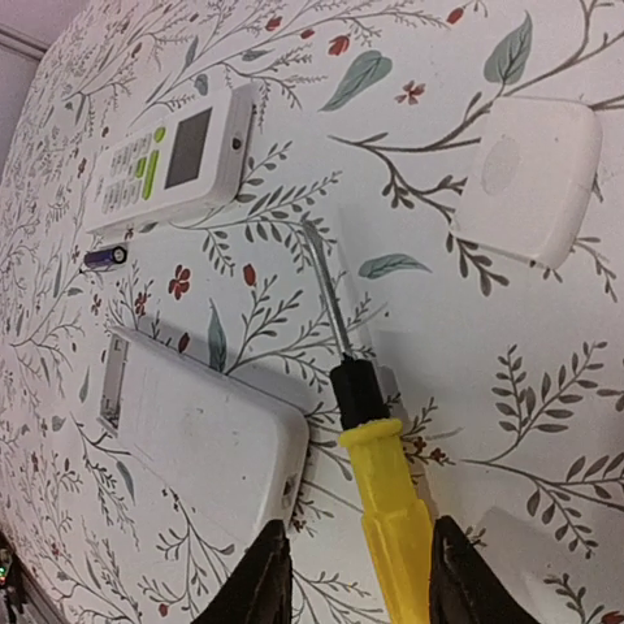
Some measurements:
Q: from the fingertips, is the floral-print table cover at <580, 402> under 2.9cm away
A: No
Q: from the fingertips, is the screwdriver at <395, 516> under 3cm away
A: Yes
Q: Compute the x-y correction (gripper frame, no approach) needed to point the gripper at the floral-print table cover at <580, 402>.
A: Right 5.8cm, up 2.1cm
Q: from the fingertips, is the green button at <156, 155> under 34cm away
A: Yes
